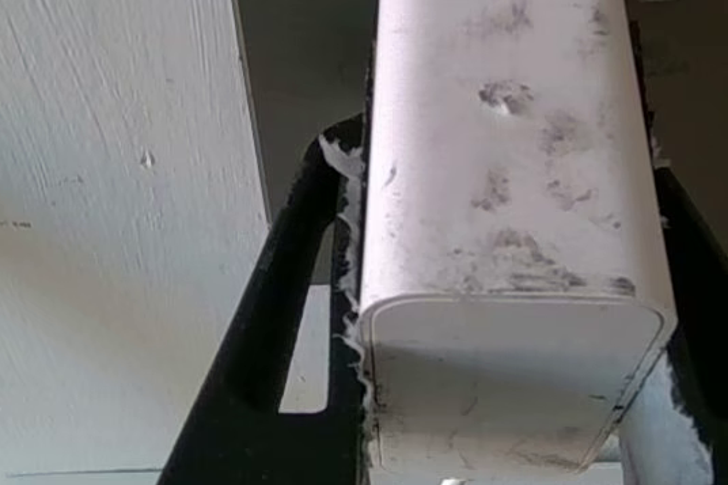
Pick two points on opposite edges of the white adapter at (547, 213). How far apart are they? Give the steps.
True span ≈ 2.9 cm
Edge pixels: (366, 213), (658, 213)
Span in the image = 658 - 366 = 292 px
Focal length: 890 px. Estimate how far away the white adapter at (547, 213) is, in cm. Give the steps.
Distance = focal length * true span / span in the image = 890 * 2.9 / 292 = 8.8 cm
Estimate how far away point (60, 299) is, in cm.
17.1
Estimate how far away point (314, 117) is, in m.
0.136
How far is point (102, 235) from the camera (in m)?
0.161
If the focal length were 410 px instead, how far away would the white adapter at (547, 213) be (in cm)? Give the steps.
Distance = focal length * true span / span in the image = 410 * 2.9 / 292 = 4.1 cm
